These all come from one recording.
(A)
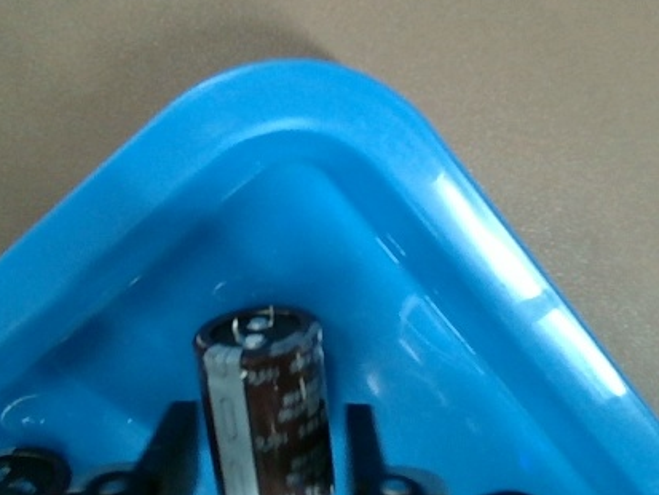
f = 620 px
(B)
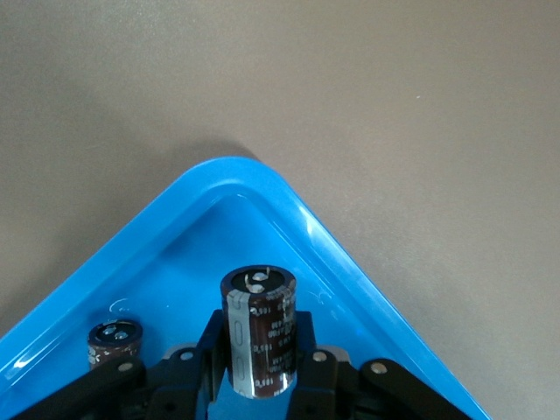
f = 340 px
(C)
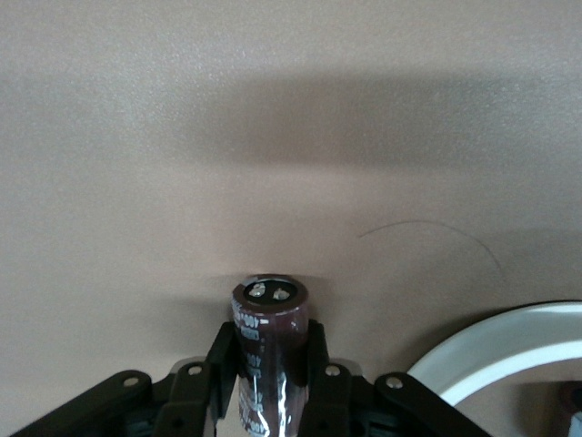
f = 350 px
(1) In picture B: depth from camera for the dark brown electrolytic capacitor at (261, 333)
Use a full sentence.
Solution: The dark brown electrolytic capacitor at (261, 333) sits 12.6 cm from the camera.
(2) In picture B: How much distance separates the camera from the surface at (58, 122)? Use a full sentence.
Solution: Along the camera's viewing axis, the surface at (58, 122) is 18.1 cm out.
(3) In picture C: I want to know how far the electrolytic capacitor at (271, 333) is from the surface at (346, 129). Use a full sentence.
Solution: The 3D distance between the electrolytic capacitor at (271, 333) and the surface at (346, 129) comes to 8.0 cm.
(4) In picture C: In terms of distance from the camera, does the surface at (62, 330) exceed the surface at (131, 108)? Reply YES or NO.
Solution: YES
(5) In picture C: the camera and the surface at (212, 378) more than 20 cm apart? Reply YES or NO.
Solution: NO
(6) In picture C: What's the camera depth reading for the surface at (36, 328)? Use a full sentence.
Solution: The surface at (36, 328) sits 16.1 cm from the camera.
